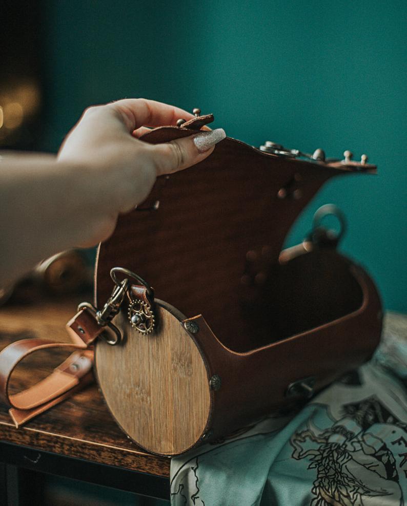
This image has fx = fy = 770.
point-to-point distance the metal ring hardware located at x=134, y=277–the surface at x=226, y=406: 0.114 m.
the round wooden disc located at x=155, y=384 depth from viewpoint: 0.564 m.
the metal ring hardware located at x=134, y=277-to-surface at x=255, y=279 depth gap: 0.234 m.
the round wooden disc located at x=155, y=384–the brass gear ornament located at x=141, y=316 distance: 0.053 m.
camera range to the brass gear ornament located at x=141, y=316: 0.552 m.
